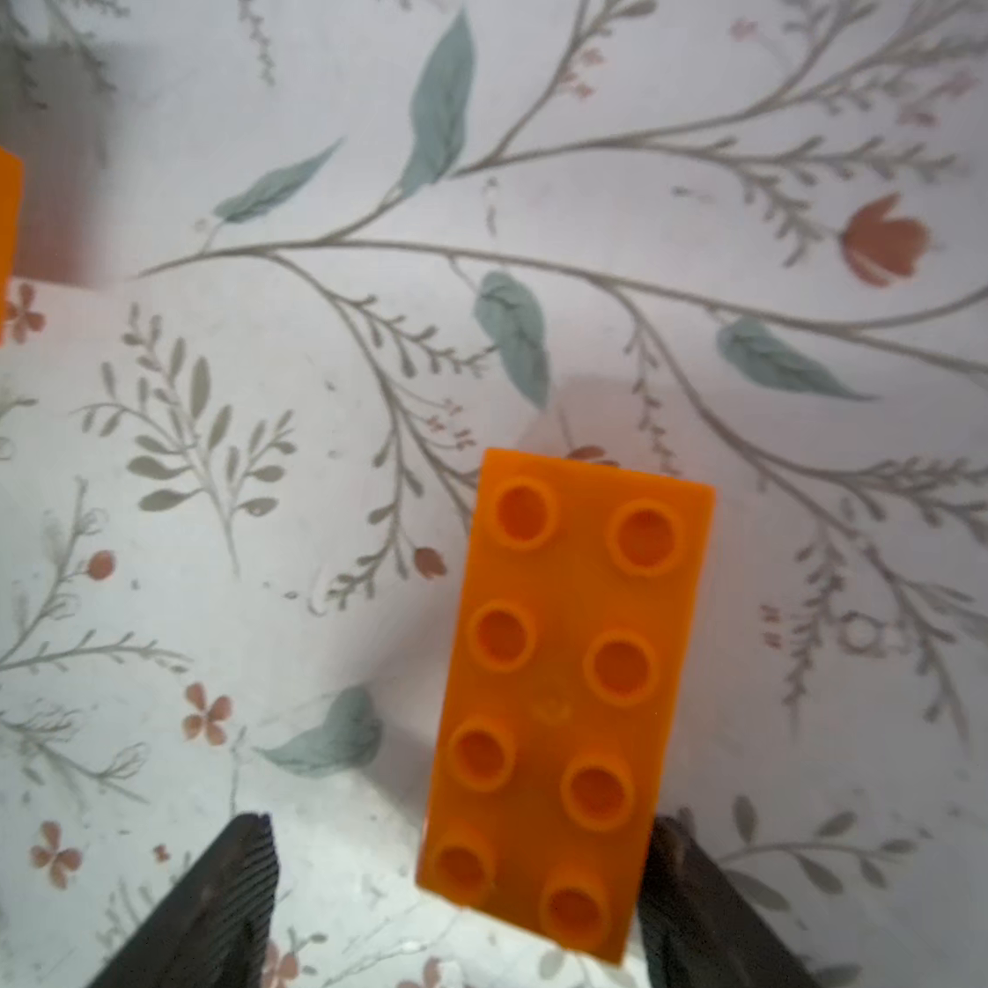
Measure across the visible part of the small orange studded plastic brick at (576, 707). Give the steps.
True size ≈ 3.0 cm
Edges: (448, 684), (670, 725)
Size in pixels = √((670 − 448)² + (725 − 684)²) = 226 px
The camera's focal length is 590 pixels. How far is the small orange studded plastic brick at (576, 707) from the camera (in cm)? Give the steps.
Depth = focal length × true size ÷ size in pixels = 590 × 3.0 ÷ 226 = 7.8 cm
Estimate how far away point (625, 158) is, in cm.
9.7
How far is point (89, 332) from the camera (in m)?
0.128
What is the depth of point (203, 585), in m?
0.123
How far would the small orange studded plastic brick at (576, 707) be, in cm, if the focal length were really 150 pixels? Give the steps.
Depth = focal length × true size ÷ size in pixels = 150 × 3.0 ÷ 226 = 2.0 cm
